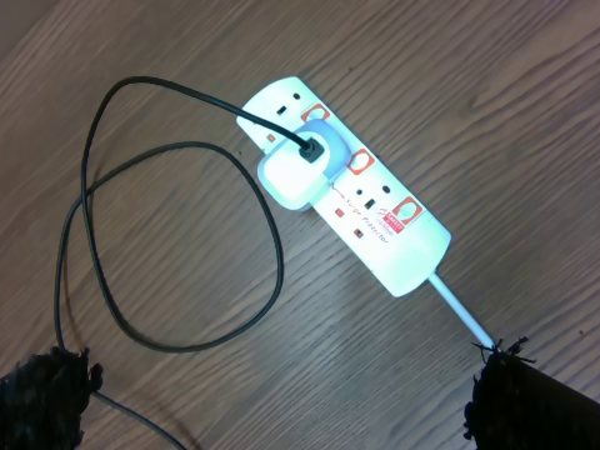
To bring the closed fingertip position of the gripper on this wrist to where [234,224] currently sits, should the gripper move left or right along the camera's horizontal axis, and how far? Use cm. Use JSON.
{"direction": "left", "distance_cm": 5.7}

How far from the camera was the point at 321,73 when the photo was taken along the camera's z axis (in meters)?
0.365

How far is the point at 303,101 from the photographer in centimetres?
34.2

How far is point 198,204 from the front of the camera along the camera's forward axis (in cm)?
38.2

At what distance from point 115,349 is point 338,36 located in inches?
14.28

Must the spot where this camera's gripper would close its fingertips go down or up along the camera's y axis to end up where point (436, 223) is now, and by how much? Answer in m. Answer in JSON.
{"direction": "up", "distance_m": 0.036}

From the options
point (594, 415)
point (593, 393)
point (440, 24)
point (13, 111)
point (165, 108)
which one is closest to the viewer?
point (594, 415)

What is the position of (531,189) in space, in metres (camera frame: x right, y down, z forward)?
(0.184, -0.028, 0.326)

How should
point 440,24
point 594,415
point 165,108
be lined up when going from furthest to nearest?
point 165,108 → point 440,24 → point 594,415

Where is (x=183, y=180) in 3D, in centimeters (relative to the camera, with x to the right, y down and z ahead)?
(-11.3, -4.3, 38.6)

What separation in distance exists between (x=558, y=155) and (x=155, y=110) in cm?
35.9

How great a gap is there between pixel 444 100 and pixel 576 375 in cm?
23.8

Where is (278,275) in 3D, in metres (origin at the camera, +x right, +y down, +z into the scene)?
(-0.020, 0.045, 0.361)

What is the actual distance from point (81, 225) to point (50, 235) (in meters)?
0.040

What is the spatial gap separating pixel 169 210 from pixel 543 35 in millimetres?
355

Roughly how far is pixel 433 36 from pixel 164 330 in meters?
0.358

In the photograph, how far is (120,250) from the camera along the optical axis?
395mm

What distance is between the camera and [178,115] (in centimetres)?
39.1

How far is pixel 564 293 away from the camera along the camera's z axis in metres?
0.318

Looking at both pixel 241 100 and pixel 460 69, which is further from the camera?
pixel 241 100

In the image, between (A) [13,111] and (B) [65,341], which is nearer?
(B) [65,341]

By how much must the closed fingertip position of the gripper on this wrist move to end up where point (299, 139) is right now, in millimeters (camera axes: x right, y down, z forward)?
(3, -93, 185)

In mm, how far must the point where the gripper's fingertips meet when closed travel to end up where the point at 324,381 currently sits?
275

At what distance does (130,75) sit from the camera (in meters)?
0.404

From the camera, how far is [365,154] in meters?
0.331

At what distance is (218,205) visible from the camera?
378 mm

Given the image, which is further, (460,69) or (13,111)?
(13,111)
